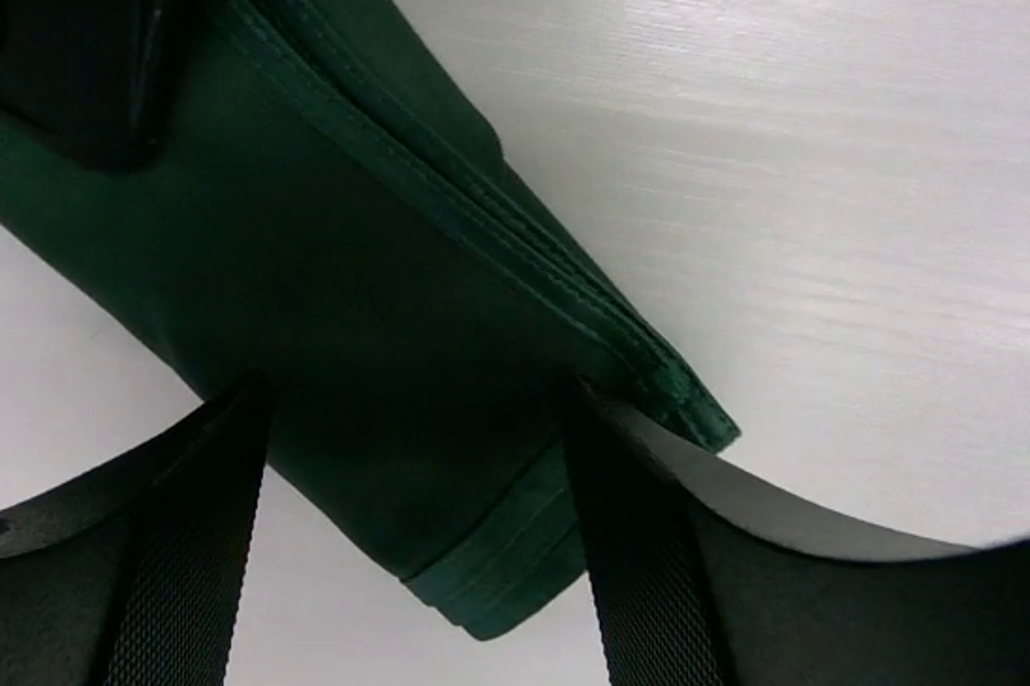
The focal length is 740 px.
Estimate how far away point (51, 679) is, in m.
0.065
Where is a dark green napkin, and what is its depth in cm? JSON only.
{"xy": [329, 232], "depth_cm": 14.0}
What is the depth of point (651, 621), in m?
0.097
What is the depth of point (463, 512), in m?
0.162
